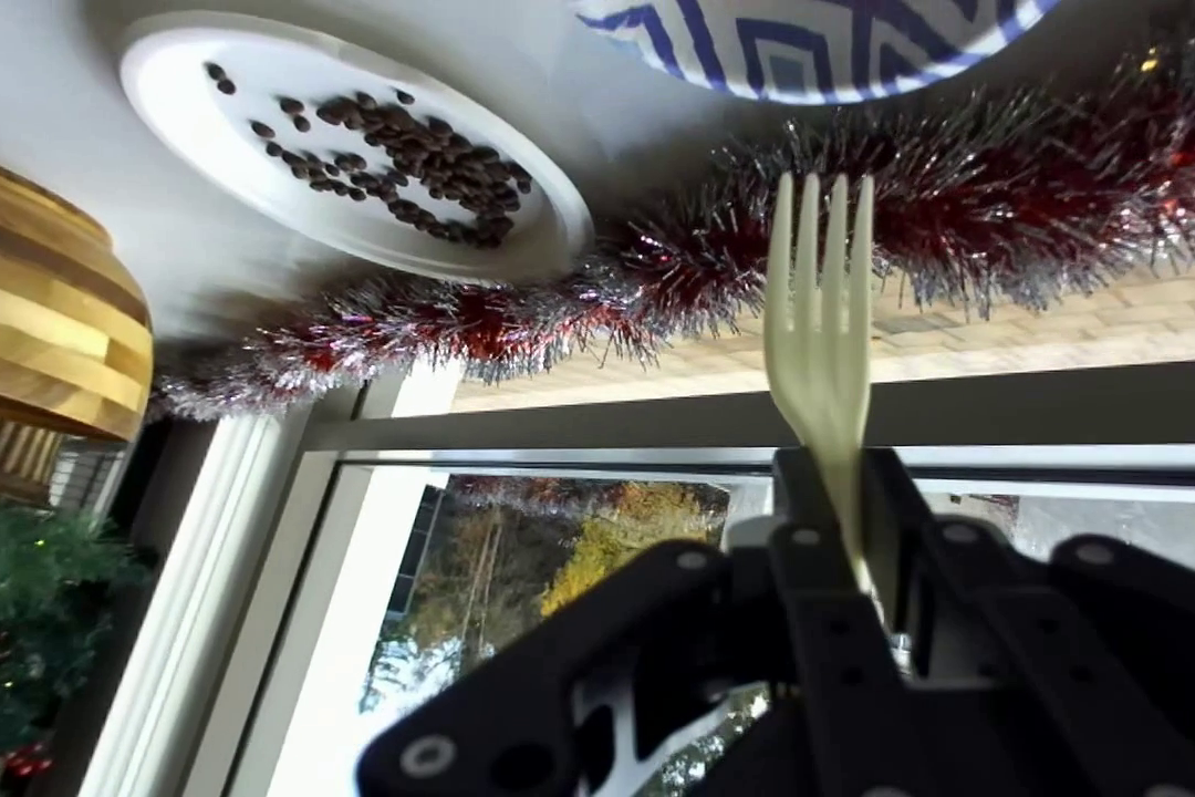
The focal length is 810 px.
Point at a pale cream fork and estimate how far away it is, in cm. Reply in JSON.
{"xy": [820, 332], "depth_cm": 17.3}
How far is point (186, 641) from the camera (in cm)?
108.6
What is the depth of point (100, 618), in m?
1.027
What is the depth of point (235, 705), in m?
1.115
